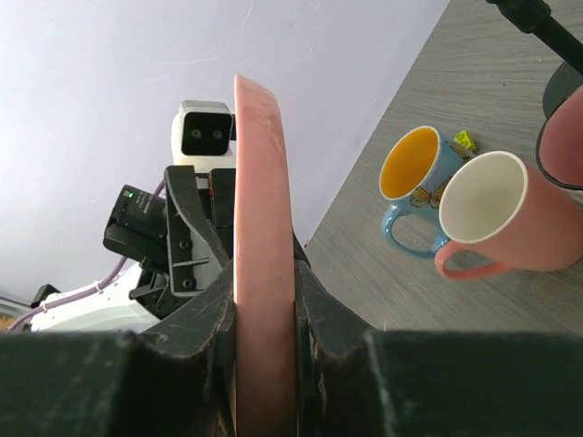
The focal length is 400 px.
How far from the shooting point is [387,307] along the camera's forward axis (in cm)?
52.2

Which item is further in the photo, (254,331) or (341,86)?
(341,86)

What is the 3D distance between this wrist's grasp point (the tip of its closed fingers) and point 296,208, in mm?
686

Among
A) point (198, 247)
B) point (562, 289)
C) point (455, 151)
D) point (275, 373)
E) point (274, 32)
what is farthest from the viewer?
point (274, 32)

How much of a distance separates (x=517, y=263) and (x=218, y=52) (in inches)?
23.08

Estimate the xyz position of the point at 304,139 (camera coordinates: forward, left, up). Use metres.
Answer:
(0.788, -0.025, 0.157)

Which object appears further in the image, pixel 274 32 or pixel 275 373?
pixel 274 32

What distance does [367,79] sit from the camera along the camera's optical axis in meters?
0.774

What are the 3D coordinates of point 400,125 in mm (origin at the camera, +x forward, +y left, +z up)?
(674, -183, 158)

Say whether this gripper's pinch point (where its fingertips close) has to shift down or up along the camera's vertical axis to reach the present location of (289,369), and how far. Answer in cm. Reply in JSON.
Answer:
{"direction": "down", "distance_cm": 1.9}

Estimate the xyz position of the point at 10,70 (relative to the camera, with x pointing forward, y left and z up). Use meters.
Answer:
(0.630, 0.467, 0.246)

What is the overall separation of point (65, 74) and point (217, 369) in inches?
29.47

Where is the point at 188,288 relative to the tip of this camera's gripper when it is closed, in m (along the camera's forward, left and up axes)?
(0.136, 0.067, -0.034)

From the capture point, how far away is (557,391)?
0.032m

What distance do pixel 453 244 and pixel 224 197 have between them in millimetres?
202

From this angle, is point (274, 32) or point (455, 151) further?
point (274, 32)

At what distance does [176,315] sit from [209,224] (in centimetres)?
18.9

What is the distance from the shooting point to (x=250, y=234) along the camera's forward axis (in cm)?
10.4

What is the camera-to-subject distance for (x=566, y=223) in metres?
0.313

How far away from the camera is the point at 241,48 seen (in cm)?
70.3

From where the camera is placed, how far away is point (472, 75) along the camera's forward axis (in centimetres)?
56.1

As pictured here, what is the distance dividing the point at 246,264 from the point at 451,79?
1.975ft

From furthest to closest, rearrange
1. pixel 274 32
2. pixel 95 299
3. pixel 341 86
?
1. pixel 341 86
2. pixel 274 32
3. pixel 95 299

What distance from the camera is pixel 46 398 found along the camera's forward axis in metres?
0.030

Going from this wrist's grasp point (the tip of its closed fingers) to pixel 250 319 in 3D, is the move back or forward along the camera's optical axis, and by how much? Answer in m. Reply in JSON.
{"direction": "back", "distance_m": 0.053}

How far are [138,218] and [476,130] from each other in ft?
1.387

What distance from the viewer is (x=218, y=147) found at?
33.7 centimetres
